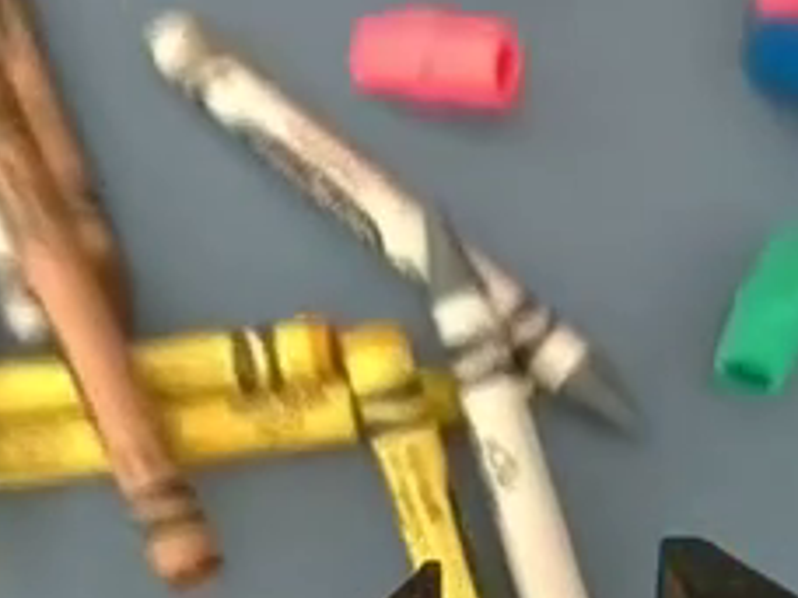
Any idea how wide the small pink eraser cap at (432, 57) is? Approximately 12 millimeters.
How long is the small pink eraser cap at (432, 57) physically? 24 millimeters.
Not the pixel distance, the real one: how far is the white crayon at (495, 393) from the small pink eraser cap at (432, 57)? They're about 47 millimeters apart.
